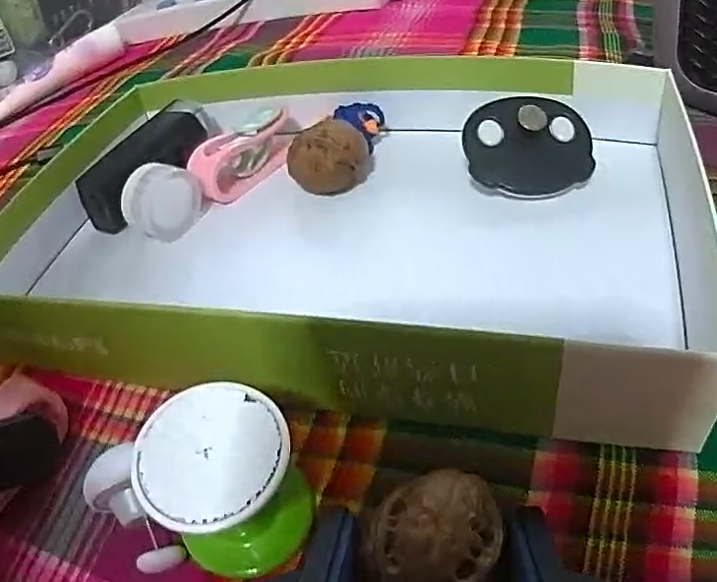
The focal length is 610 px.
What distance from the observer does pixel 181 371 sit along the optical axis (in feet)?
0.52

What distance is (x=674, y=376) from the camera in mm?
108

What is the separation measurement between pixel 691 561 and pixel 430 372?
0.07 m

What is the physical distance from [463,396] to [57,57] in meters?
0.46

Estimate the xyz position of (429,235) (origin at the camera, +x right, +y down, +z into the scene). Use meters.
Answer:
(0.023, -0.018, 0.198)

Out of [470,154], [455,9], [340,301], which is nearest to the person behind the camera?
[340,301]

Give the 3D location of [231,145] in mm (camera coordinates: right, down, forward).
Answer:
(-50, -58, 231)

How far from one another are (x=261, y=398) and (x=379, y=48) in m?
0.28

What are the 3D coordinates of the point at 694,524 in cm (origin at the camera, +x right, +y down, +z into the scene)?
(7.4, 5.0, 11.1)

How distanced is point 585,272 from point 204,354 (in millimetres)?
111

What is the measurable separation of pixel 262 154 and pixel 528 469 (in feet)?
0.55

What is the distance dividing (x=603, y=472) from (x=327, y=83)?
18.9 cm

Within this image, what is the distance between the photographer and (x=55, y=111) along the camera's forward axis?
0.39 meters

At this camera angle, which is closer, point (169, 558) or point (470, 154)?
point (169, 558)

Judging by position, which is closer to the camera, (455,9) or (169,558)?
(169,558)

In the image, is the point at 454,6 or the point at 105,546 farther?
the point at 454,6

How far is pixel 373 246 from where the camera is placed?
0.20 metres

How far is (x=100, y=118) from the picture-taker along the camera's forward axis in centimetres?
25.2

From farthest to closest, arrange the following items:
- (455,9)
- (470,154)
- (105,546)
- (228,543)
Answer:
(455,9), (470,154), (105,546), (228,543)

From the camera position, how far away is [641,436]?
0.12m

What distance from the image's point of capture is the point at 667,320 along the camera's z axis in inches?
6.04

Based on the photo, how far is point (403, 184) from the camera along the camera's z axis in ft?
0.73

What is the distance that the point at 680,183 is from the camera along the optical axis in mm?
175
